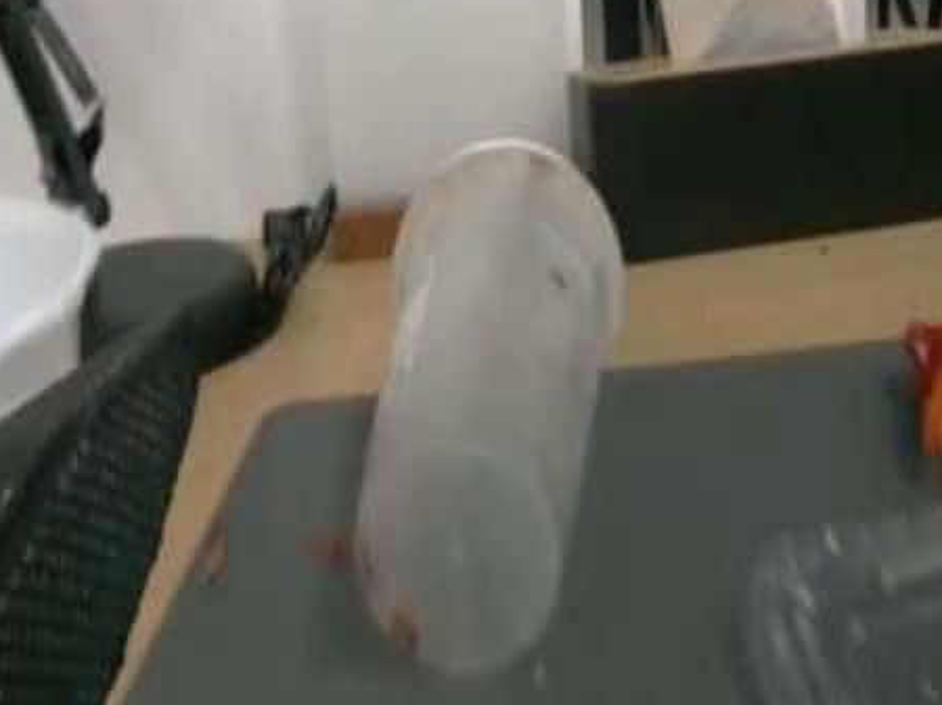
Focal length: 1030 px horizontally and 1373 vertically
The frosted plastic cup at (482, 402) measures 6.9 centimetres across.
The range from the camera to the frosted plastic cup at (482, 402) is 29.1 centimetres.
